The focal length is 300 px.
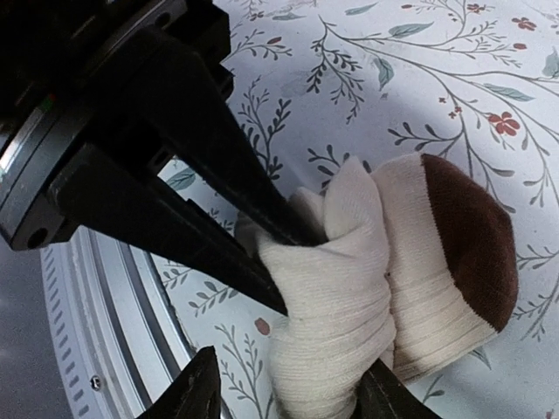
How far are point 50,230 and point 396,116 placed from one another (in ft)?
0.488

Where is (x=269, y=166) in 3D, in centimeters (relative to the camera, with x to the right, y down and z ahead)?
(-0.6, -2.1, 15.2)

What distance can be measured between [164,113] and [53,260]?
23.4 cm

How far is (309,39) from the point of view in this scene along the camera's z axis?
182 mm

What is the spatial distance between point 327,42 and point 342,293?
164 millimetres

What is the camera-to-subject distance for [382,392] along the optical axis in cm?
6.2

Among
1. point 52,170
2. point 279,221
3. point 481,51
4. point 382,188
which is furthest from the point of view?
point 481,51

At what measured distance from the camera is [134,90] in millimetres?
59

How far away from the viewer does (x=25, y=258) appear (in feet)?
0.765

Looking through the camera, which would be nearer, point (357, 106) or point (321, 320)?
point (321, 320)

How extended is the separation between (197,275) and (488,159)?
0.149m

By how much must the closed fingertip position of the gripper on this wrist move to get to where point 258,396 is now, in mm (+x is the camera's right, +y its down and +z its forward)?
(-11, 28, 15)

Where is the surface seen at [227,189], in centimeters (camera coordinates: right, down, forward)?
(-1.3, -0.4, 7.1)

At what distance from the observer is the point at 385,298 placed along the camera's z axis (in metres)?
0.085

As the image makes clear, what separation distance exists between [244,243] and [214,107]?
0.043 meters

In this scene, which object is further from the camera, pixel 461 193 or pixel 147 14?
pixel 461 193

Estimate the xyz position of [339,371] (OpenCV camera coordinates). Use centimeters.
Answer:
(1.6, 4.5, 7.3)

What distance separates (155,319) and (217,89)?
5.11 inches

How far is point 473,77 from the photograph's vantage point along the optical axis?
12.5cm

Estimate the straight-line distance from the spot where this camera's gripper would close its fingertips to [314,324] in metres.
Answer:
0.026

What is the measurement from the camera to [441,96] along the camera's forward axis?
0.128 meters

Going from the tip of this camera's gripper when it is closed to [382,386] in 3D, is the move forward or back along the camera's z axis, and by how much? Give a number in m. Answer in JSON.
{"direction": "back", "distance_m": 0.029}

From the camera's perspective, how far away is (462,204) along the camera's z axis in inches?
3.42

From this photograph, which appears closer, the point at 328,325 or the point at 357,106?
the point at 328,325

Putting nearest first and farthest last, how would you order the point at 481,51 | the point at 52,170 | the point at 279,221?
the point at 52,170 → the point at 279,221 → the point at 481,51

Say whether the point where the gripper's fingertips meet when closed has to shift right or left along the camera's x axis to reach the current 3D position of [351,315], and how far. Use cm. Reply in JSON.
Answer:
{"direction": "right", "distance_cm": 1.9}

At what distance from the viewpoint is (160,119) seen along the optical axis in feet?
0.204
